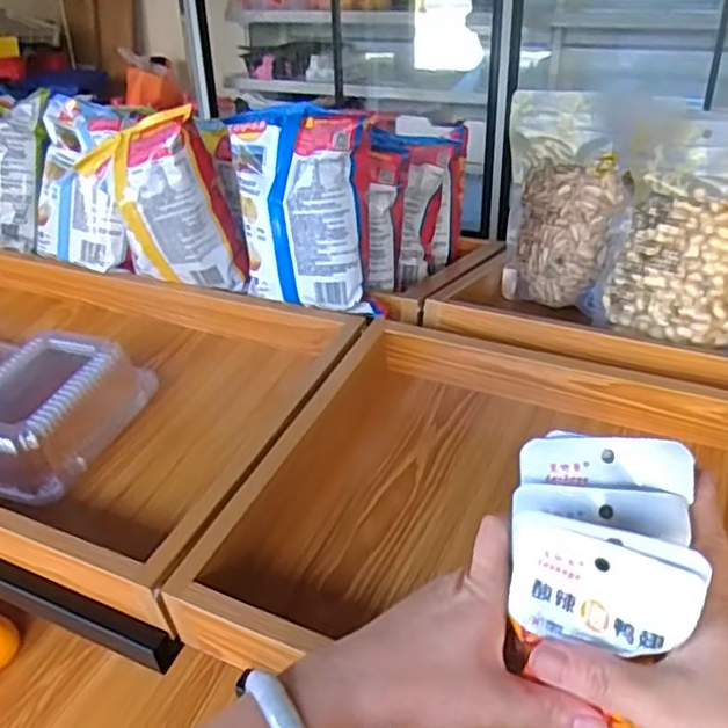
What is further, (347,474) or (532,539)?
(347,474)

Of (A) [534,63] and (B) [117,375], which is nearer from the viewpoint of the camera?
(B) [117,375]

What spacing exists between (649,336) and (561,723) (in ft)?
1.395

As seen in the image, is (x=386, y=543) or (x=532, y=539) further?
(x=386, y=543)

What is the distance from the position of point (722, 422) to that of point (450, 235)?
0.459 metres

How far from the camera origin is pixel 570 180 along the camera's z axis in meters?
0.807

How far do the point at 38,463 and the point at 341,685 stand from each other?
38.0 centimetres

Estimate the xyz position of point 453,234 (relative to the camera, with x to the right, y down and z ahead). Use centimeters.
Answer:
(11.8, -17.0, 94.6)

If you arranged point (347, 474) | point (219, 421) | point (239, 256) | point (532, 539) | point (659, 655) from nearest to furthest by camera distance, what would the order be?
point (659, 655) → point (532, 539) → point (347, 474) → point (219, 421) → point (239, 256)

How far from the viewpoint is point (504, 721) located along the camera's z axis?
0.355 meters

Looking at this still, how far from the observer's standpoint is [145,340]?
2.607 feet

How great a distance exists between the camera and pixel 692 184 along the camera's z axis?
0.667 m

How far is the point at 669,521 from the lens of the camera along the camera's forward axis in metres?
0.367

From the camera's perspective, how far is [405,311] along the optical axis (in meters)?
0.731

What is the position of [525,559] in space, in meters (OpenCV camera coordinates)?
(0.083, 0.100, 0.370)

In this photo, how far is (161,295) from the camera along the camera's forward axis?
802mm

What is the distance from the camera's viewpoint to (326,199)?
0.651 meters

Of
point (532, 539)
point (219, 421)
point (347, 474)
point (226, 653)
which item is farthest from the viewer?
point (219, 421)

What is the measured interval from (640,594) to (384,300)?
17.46 inches

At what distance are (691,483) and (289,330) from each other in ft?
1.496

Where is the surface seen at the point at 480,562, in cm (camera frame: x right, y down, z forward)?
(6.3, 10.8, 39.2)

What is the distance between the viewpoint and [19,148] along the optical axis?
2.805 ft

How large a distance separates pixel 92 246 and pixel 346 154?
34.3cm
